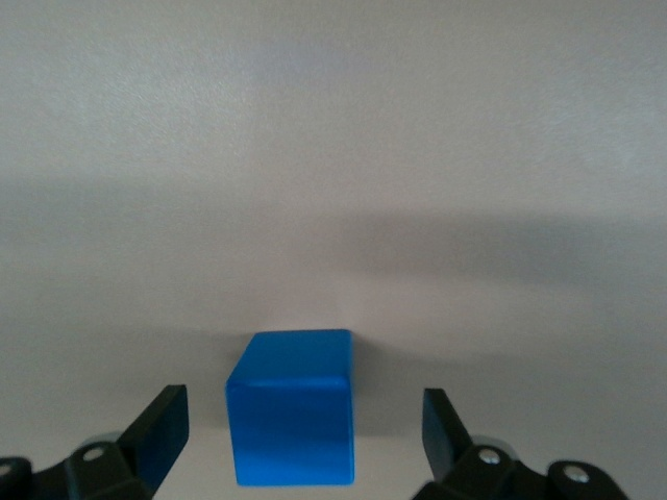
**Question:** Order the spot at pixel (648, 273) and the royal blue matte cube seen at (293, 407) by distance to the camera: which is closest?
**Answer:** royal blue matte cube seen at (293, 407)

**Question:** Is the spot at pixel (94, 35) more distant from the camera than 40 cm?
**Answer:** no

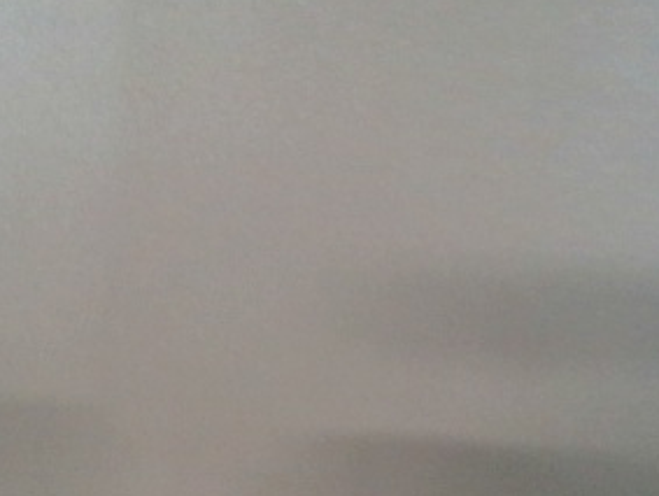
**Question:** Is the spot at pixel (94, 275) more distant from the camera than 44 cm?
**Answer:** no

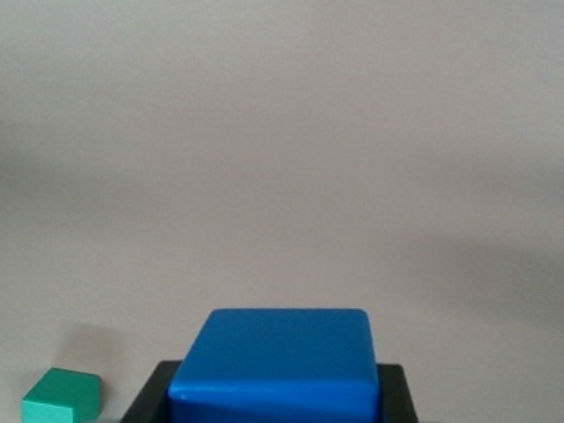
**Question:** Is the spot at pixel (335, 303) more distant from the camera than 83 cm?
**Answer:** no

